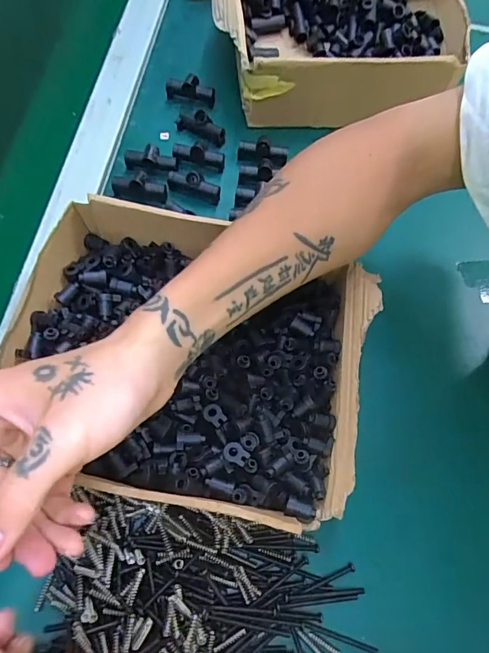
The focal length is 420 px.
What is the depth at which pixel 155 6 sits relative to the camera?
21.91 inches

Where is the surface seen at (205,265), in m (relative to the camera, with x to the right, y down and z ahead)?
(-0.021, -0.029, 0.248)

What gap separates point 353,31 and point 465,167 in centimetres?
32.3

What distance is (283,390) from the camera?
30.5cm

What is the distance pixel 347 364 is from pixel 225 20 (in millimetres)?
350

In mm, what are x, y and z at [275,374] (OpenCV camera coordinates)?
(24, 42, 312)

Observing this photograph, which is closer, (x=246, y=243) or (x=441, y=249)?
(x=246, y=243)

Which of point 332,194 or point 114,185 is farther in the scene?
point 114,185

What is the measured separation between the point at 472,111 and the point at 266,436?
0.233 metres

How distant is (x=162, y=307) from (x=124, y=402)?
0.056 metres

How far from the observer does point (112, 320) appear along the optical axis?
0.328 meters

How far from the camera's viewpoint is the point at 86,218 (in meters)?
0.355

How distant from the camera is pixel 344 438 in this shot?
0.284 meters

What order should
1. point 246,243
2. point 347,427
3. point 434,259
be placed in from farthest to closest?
point 434,259 > point 347,427 > point 246,243

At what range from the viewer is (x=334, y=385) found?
0.301 m

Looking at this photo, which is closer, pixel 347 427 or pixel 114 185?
pixel 347 427

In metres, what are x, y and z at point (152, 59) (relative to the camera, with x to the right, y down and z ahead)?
(-0.101, -0.286, 0.532)

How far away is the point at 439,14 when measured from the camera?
50.6cm

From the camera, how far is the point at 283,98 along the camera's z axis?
44.8cm

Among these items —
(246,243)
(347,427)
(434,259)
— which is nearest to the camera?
(246,243)

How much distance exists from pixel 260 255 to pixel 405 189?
11.7cm

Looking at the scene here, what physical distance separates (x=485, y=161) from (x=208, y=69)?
34.0 centimetres

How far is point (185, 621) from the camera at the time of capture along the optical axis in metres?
0.246
